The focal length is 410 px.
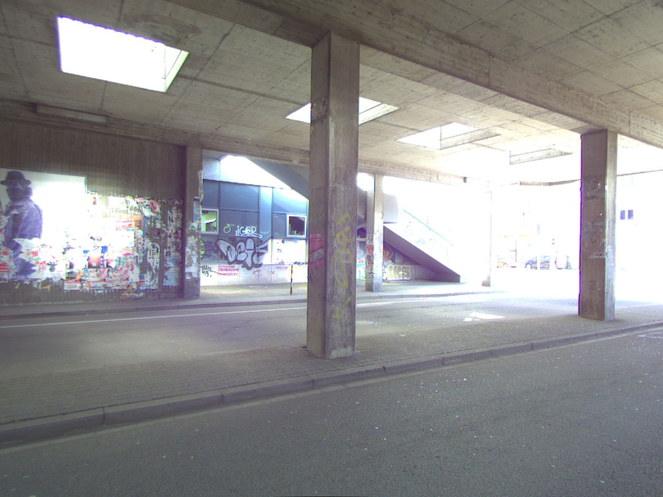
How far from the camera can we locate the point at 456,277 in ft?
70.0

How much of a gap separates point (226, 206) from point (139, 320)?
866 centimetres

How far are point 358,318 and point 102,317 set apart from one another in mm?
5598

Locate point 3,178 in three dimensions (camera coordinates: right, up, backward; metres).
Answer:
(-8.11, 1.67, -10.00)

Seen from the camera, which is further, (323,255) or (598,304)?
(598,304)

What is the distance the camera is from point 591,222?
917cm

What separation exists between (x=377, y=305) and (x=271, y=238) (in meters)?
7.61

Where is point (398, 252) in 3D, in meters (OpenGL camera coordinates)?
(3.51, -0.19, -21.49)

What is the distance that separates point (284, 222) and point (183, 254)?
20.9 ft

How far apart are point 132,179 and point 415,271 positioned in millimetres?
15060

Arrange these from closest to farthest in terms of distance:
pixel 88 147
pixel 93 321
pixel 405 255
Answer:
pixel 93 321 < pixel 88 147 < pixel 405 255

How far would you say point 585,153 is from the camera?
365 inches

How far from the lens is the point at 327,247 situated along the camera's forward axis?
524 centimetres

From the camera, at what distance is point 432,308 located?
428 inches

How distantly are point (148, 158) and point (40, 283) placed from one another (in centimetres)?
425

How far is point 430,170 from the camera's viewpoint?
694 inches

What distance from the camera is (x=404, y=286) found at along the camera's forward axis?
56.3 ft

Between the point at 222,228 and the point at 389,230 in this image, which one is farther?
the point at 389,230

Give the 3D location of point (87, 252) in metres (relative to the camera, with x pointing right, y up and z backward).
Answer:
(-6.62, -0.10, -10.98)

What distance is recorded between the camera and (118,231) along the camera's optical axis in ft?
37.3

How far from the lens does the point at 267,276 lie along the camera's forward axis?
691 inches

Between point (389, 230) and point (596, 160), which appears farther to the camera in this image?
point (389, 230)

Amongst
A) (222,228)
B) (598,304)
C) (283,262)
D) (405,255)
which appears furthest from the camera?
(405,255)
